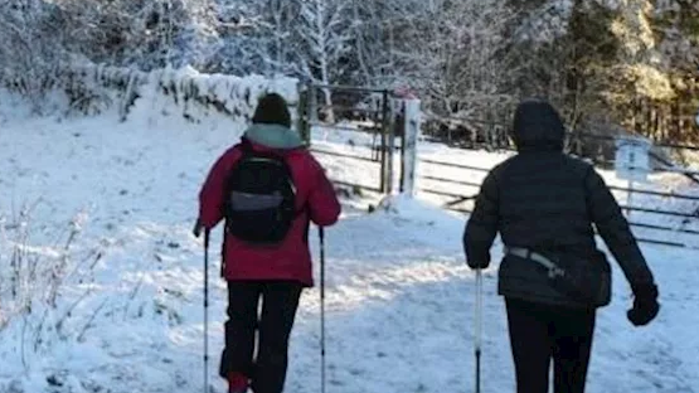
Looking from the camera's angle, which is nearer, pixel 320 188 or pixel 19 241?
pixel 320 188

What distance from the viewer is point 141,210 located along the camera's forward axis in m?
12.9

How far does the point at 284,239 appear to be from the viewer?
17.7 feet

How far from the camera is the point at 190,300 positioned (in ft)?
27.9

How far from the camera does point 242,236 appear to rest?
17.6 ft

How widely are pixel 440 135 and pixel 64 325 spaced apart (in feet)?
66.4

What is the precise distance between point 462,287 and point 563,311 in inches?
201

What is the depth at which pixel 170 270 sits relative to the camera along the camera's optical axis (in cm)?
956

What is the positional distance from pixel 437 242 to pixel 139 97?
32.9 feet

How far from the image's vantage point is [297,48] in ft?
84.4

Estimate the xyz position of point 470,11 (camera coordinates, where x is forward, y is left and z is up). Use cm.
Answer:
(2562, -322, 499)

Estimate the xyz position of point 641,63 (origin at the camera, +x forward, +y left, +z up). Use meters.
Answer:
(25.51, -7.56, 3.52)

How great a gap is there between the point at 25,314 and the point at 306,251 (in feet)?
9.01

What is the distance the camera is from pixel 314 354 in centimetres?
721

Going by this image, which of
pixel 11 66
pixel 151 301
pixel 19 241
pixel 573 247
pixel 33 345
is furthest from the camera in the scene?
pixel 11 66

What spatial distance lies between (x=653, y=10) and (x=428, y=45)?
21.4ft

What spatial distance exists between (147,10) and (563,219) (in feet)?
69.0

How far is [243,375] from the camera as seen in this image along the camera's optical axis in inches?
220

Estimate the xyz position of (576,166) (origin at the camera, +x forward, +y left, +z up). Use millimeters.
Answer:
(4810, -1101, 155)

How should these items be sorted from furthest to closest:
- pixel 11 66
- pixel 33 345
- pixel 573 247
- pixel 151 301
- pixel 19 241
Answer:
pixel 11 66 > pixel 19 241 > pixel 151 301 > pixel 33 345 > pixel 573 247

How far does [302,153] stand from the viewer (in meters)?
5.53

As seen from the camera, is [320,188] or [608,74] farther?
[608,74]

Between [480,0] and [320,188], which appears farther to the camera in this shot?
[480,0]
